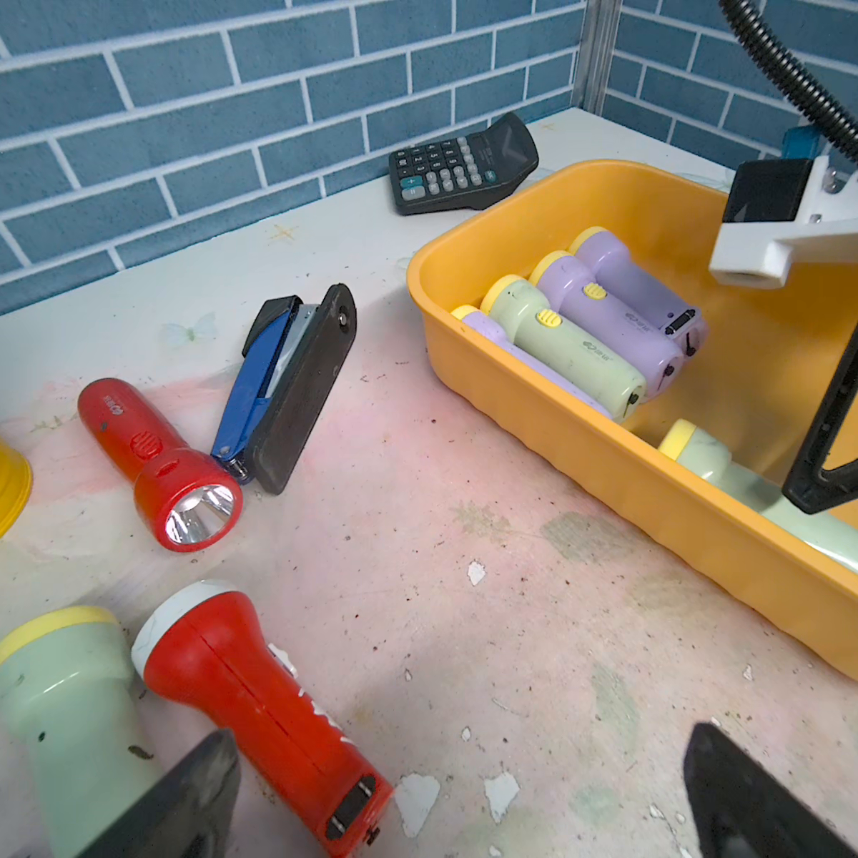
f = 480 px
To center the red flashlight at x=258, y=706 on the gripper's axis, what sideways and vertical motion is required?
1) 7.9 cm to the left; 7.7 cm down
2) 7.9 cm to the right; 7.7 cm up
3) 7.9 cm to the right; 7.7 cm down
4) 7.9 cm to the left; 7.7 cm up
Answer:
1
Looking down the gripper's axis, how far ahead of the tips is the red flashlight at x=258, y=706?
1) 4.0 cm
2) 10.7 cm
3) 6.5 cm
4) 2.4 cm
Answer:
3
